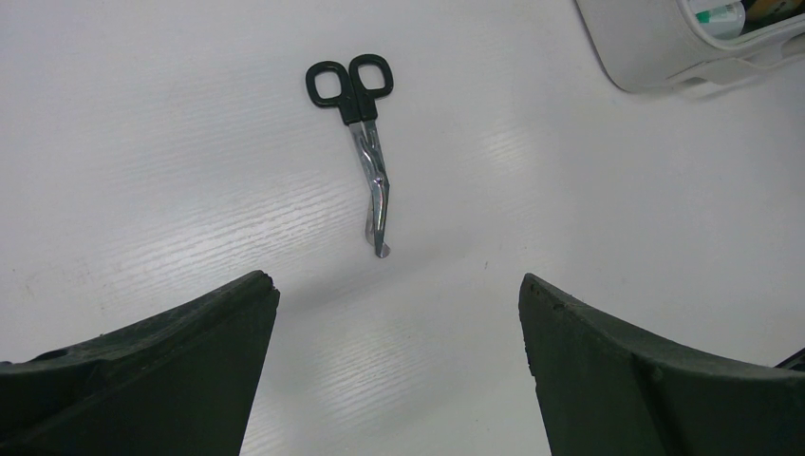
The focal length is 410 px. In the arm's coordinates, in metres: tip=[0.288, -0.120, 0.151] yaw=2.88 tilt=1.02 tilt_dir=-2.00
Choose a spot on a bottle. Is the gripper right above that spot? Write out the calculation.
Bottle: at (722, 21)
Going straight down, the gripper lands at: (351, 277)
Gap right in the picture: about 0.287 m
Gap up in the picture: about 0.204 m
Picture right, in the arm's axes = (cos(yaw), sin(yaw)) = (cos(2.88), sin(2.88)) = (-0.966, 0.259)
Picture up, in the arm's axes = (-sin(yaw), cos(yaw)) = (-0.259, -0.966)
Move = gap right * picture right + gap up * picture up = 0.287 * (-0.966, 0.259) + 0.204 * (-0.259, -0.966) = (-0.330, -0.123) m
Goal = tip + move = (0.288, -0.120) + (-0.330, -0.123) = (-0.042, -0.243) m
Distance to move = sqrt((-0.330)^2 + (-0.123)^2) = 0.352 m
Lined up (within 0.02 m)? 0.352 >= 0.02, so no
